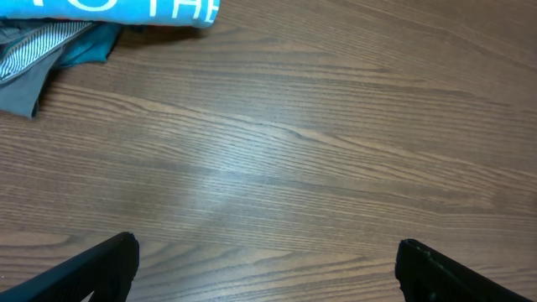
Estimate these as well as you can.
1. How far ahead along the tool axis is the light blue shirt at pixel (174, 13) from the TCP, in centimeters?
24 centimeters
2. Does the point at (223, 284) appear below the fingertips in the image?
yes
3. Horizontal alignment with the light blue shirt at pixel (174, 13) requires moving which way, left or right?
left
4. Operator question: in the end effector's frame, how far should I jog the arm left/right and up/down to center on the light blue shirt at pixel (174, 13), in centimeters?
left 10 centimeters / up 8 centimeters
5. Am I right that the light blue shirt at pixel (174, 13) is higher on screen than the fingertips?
yes
